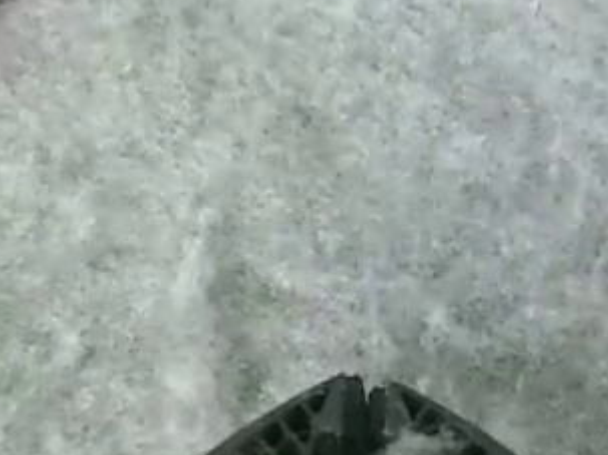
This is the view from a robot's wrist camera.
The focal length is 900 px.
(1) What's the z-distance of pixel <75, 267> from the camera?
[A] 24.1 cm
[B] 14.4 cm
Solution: B
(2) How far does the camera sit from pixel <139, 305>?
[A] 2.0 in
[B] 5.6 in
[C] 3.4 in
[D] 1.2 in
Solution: B
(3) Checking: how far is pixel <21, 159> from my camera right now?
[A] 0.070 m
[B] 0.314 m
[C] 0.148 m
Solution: C
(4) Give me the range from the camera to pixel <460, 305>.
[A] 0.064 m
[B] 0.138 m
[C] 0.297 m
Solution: B
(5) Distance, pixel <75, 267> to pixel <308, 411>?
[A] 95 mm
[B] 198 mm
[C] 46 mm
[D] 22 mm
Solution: C
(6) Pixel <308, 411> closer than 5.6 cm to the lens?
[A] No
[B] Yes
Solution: A
